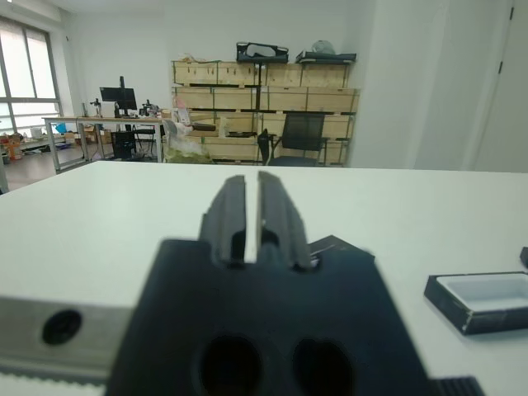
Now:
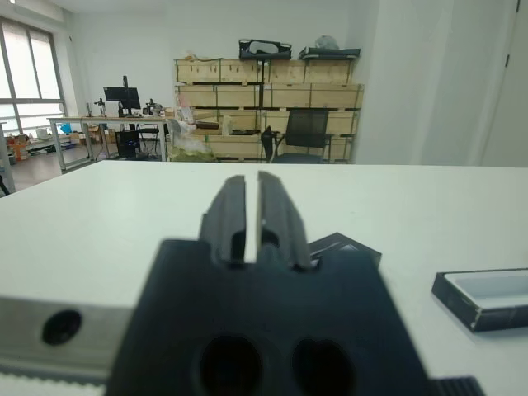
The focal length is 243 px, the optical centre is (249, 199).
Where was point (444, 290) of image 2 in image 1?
[436, 293]
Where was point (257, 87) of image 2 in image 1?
[254, 89]
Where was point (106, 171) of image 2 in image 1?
[102, 171]
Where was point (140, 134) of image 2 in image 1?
[136, 135]
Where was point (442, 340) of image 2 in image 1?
[434, 342]
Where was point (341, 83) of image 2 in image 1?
[337, 87]
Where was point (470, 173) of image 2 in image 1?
[463, 178]
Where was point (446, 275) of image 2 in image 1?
[438, 278]
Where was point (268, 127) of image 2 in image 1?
[265, 130]
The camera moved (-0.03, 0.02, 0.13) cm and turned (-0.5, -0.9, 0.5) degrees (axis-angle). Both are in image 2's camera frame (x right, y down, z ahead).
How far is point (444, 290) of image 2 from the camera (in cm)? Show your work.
In image 1: (436, 293)
Lens distortion: small
With the camera's turn undone = (436, 293) rotated by (0.5, 0.9, -0.5) degrees = (442, 290)
Shift in x = 442 - 444 = -2 px, too small to triangulate
Estimated depth ~ 20.6 cm
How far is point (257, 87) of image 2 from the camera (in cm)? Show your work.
In image 1: (254, 89)
Lens distortion: small
With the camera's turn undone = (254, 89) rotated by (0.5, 0.9, -0.5) degrees = (257, 86)
Shift in y = 86 - 87 = -1 px, too small to triangulate
Estimated depth ~ 283.8 cm
